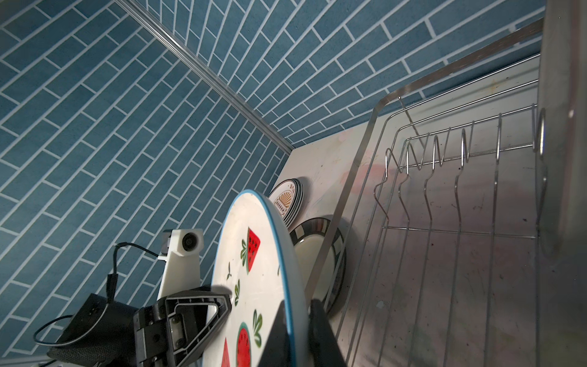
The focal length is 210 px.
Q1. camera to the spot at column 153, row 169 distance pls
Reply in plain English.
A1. Relative to the camera, the spot at column 153, row 169 sits at a depth of 66.5 centimeters.

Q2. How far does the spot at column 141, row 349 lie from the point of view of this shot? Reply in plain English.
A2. The camera sees the spot at column 141, row 349 at a depth of 18.8 centimeters.

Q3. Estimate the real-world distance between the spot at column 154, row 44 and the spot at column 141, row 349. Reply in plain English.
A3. As the crow flies, the spot at column 154, row 44 to the spot at column 141, row 349 is 83.7 centimeters.

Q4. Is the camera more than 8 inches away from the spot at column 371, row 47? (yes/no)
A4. Yes.

